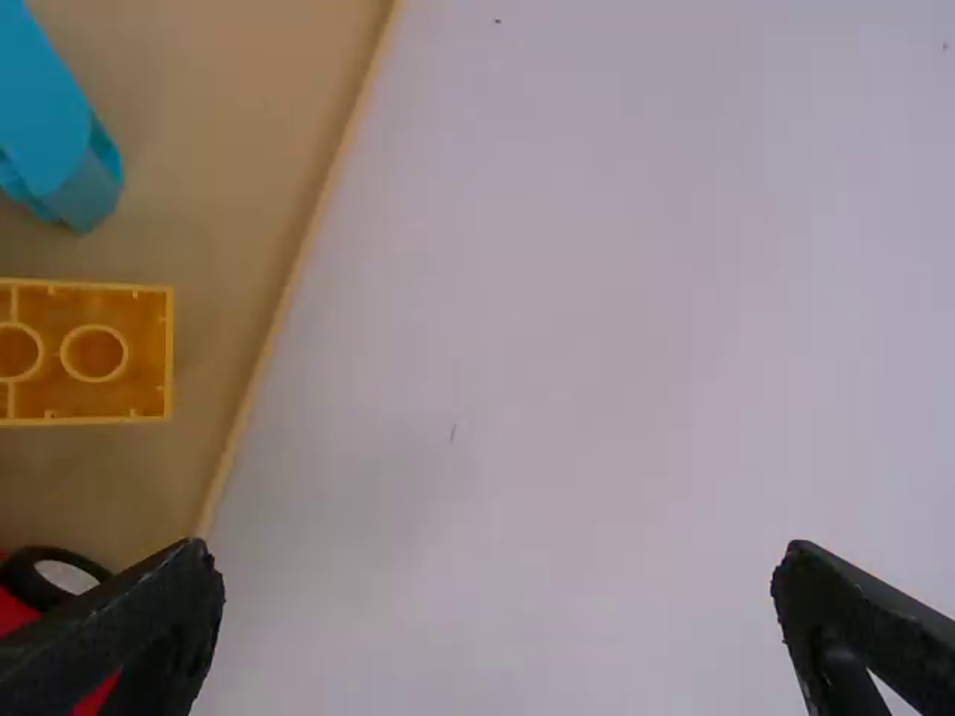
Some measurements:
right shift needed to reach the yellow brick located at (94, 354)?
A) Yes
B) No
B) No
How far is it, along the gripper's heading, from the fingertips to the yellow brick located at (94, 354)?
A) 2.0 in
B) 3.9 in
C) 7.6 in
A) 2.0 in
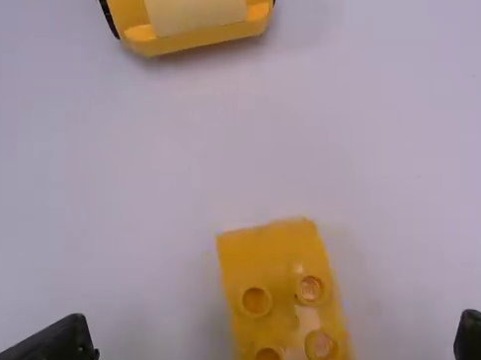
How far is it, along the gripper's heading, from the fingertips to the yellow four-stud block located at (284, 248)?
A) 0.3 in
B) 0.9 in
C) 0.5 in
B) 0.9 in
